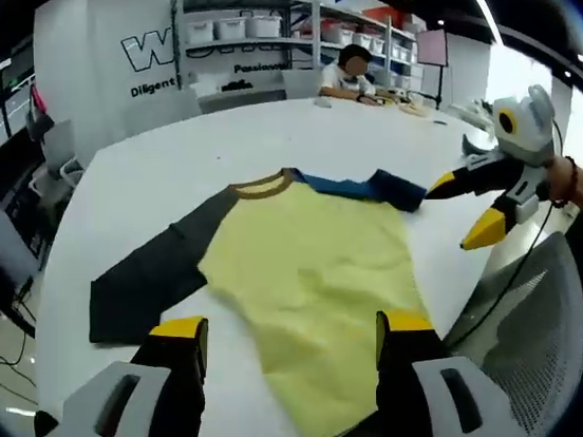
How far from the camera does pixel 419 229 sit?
0.349m

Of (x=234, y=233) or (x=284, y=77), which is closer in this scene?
(x=234, y=233)

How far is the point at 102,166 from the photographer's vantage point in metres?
0.581

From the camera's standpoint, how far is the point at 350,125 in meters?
0.790

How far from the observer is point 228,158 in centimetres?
54.6

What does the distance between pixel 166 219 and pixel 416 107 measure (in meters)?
1.599

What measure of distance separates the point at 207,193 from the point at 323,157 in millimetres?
298

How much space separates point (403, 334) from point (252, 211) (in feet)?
1.059

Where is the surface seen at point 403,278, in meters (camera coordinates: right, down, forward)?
(0.152, 0.080, 0.267)

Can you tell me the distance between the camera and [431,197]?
23.6 cm

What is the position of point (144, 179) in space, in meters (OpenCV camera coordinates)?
(-0.374, -0.098, 0.476)

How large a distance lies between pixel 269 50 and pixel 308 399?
329.1cm

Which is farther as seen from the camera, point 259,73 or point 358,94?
point 259,73

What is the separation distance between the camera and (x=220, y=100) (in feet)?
7.374

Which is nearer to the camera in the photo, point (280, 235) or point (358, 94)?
point (280, 235)

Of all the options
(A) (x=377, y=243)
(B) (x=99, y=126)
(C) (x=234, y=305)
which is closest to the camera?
(C) (x=234, y=305)

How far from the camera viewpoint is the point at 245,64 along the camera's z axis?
2.333m

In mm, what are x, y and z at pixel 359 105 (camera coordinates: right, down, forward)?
(403, -655, 1141)

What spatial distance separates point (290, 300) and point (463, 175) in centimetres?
25.8

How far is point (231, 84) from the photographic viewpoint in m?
1.944

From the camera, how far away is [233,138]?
26.05 inches

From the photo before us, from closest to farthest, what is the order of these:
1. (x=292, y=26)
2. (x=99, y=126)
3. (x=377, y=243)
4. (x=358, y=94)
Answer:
(x=377, y=243), (x=358, y=94), (x=99, y=126), (x=292, y=26)

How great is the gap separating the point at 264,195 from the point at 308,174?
118 millimetres
